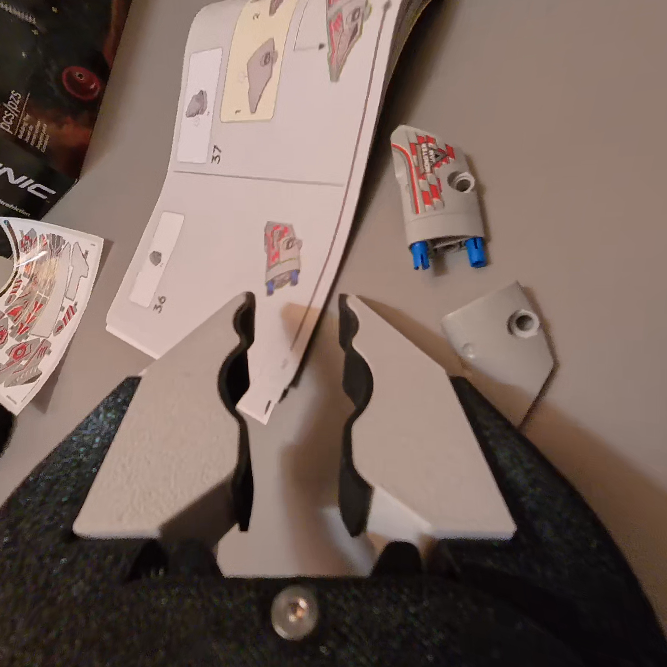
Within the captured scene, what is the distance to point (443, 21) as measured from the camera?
0.168 m

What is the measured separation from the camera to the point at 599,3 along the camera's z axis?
0.468 ft

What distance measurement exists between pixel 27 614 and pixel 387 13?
196 millimetres

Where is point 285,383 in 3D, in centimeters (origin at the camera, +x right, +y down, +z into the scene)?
(-2.0, 2.0, 15.8)

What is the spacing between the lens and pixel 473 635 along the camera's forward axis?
49 mm

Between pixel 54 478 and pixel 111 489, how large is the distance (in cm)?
1.1

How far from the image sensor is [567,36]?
0.145m

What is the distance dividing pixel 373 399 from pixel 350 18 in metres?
0.156

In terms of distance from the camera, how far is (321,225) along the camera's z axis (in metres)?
0.166

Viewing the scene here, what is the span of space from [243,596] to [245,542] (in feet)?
0.370

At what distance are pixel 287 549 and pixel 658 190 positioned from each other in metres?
0.163

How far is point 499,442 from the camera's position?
0.081 m

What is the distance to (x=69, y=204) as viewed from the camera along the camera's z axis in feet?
0.877

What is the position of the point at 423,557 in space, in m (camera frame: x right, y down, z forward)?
(0.014, 0.037, 0.066)

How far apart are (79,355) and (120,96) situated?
0.609 feet

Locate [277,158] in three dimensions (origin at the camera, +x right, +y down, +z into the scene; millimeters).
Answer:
(-27, -79, 179)

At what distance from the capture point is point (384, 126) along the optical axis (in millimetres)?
168

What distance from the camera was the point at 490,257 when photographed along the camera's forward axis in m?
0.138
